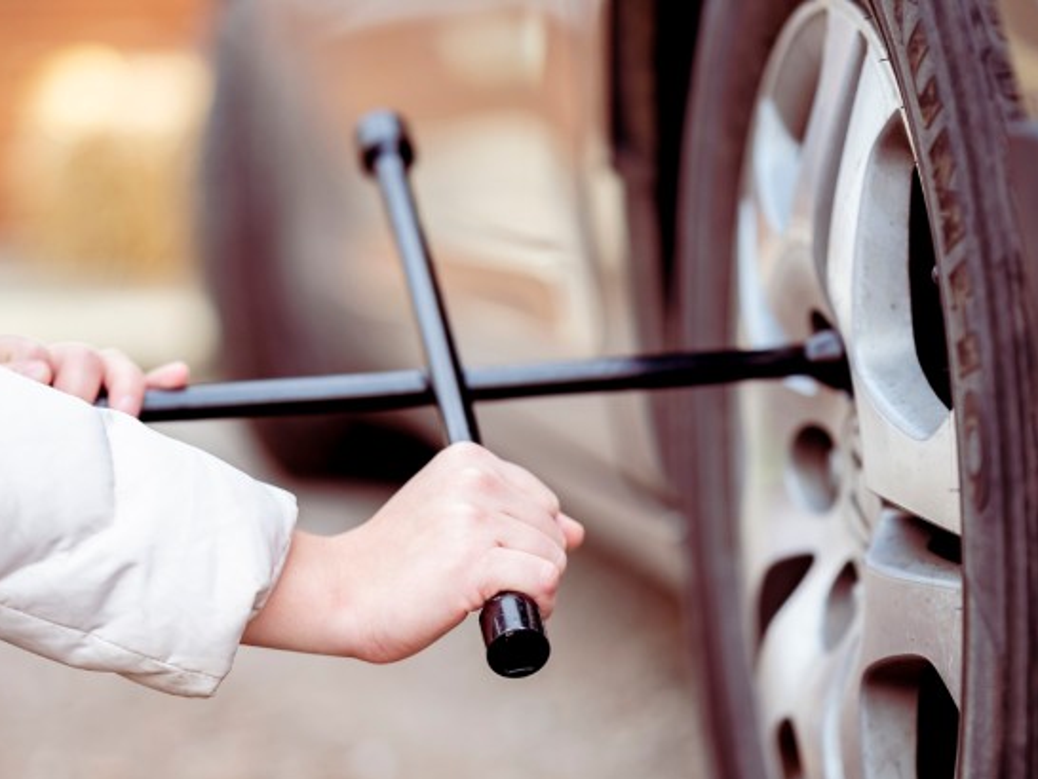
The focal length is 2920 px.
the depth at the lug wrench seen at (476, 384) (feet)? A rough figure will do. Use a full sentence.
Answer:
The lug wrench seen at (476, 384) sits 4 feet from the camera.
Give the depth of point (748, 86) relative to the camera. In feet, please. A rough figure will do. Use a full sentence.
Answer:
Point (748, 86) has a depth from the camera of 4 feet.
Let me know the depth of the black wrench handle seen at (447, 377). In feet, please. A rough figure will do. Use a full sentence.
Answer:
The camera is separated from the black wrench handle seen at (447, 377) by 4 feet.
